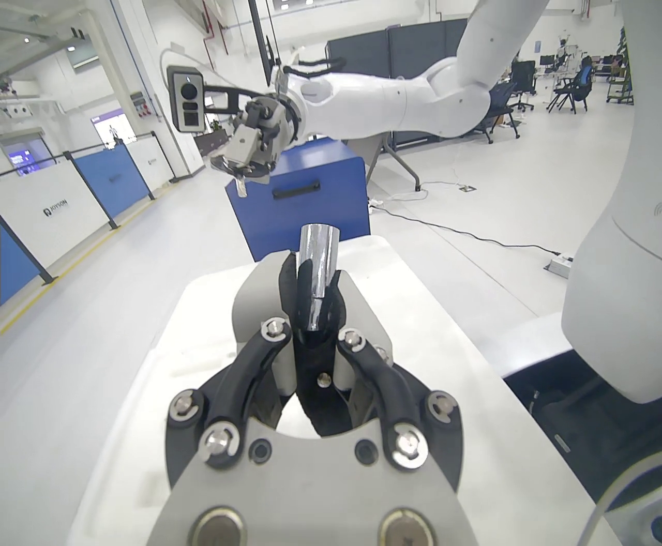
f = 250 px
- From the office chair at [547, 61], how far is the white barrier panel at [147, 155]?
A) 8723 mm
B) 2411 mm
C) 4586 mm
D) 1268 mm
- A
